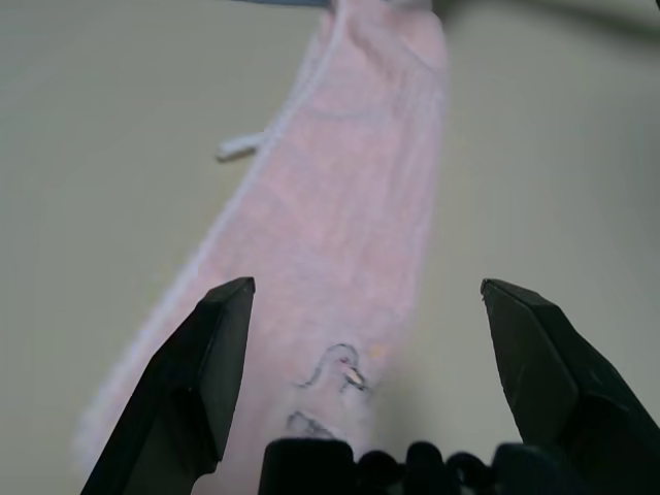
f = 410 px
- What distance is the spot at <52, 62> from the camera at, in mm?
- Approximately 358 millimetres.
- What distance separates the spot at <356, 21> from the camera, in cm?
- Its depth is about 39.7 centimetres.
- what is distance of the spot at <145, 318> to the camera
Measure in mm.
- About 208 millimetres from the camera.
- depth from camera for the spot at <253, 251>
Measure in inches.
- Estimated at 8.7 inches.
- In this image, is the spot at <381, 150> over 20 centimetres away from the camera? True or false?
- true
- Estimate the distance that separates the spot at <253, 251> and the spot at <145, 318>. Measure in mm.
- About 64 millimetres.
